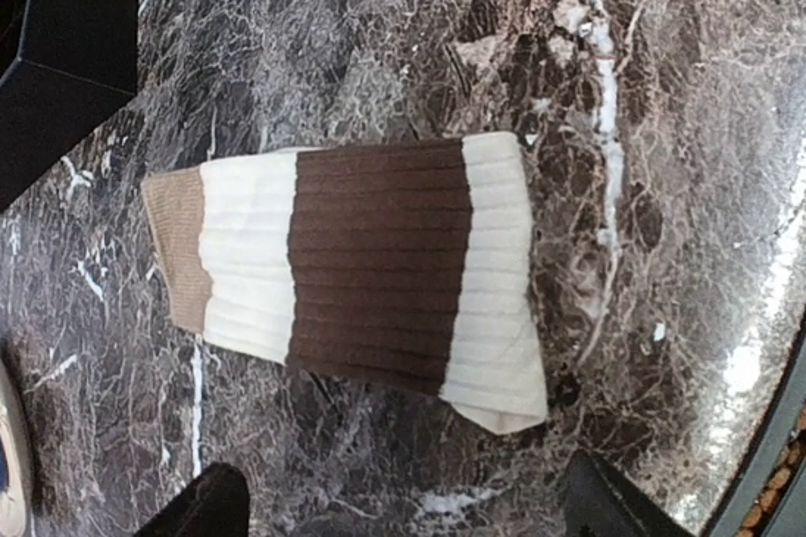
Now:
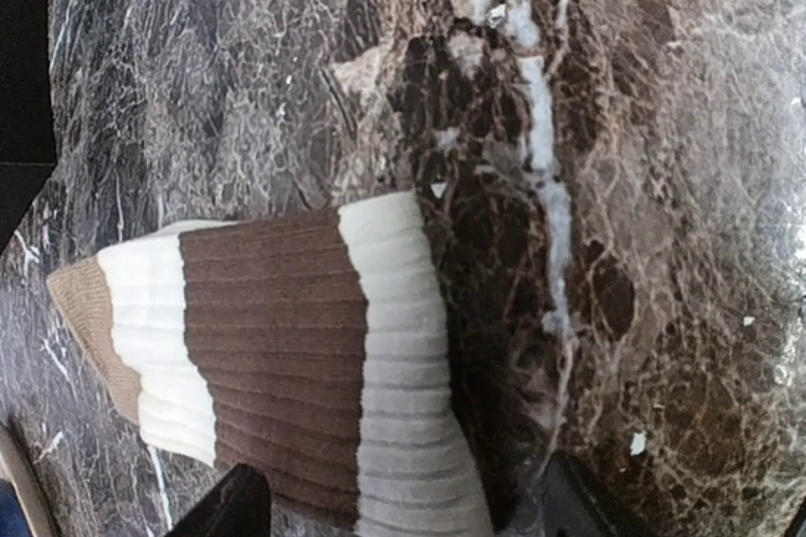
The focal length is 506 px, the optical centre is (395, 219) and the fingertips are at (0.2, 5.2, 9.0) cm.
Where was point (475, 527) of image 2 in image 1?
[538, 391]
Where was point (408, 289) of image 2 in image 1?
[508, 199]
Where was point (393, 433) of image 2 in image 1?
[485, 306]
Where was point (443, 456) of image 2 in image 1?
[520, 328]
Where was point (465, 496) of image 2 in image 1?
[531, 364]
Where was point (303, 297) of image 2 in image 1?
[416, 205]
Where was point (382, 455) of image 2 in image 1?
[474, 324]
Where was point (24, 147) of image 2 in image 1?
[111, 72]
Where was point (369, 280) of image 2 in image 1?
[478, 192]
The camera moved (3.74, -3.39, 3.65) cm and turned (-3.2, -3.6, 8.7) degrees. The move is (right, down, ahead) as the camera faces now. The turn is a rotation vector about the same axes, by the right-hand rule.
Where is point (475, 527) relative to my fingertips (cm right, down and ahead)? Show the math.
Match in image 1: (538, 391)
Lens distortion: too large to triangulate
Estimated depth ≈ 9.7 cm
Right of the camera ≈ 1.8 cm
Down from the camera ≈ 6.8 cm
Offset = (right, down, depth) - fingertips = (1.8, 6.8, 9.7) - (0.2, 5.2, 9.0) = (1.6, 1.6, 0.7) cm
Between the fingers? maybe
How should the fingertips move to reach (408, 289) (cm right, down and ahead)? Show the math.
Match in image 1: (508, 199)
Lens distortion: small
With the camera's turn undone = (508, 199) rotated by (3.2, 3.6, -8.7) degrees = (536, 150)
Shift in y = 150 - 289 = -139 px
Pixels from centre = 150 - 219 = -69 px
Depth = (focal length · move down - pixels from centre · move ahead) / shift = (506 · (-3.39) - (-69) · 3.65) / (-139) = (-1715.34 - (-251.85)) / (-139) = -1463.49 / (-139) = 10.5 cm
Right of the camera = (x - centre x) · depth / focal length = (408 - 395) · 10.5 / 506 = 0.3 cm
Down from the camera = (y - centre y) · depth / focal length = (289 - 219) · 10.5 / 506 = 1.5 cm
Offset = (right, down, depth) - fingertips = (0.3, 1.5, 10.5) - (0.2, 5.2, 9.0) = (0.1, -3.7, 1.5) cm
Between the fingers? no
